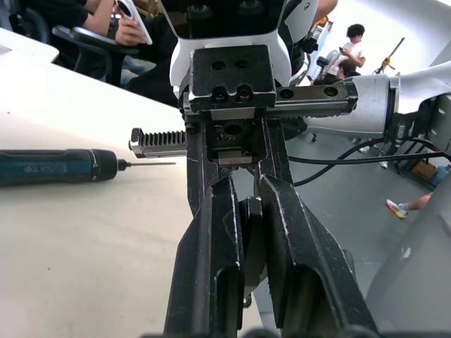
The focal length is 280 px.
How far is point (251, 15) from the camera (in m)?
0.108
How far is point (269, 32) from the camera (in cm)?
11.8
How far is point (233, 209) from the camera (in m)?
0.070
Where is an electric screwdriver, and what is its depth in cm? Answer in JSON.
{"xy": [49, 167], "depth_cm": 27.2}
